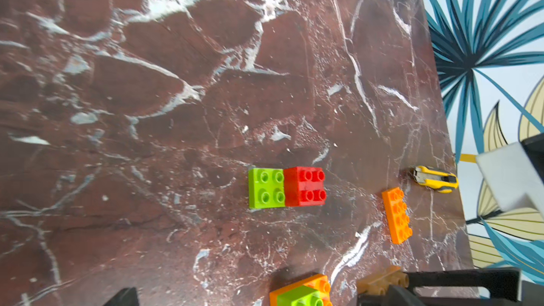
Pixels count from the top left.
To end up at the lime green square brick near (265,178), should the orange oblong brick near (394,196) be nudged left or right? Format: JSON
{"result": "left"}

In this wrist-camera image, is the lime green square brick near (265,178) closer to the camera than the orange oblong brick near (394,196) or farther from it? Format: JSON
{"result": "closer"}

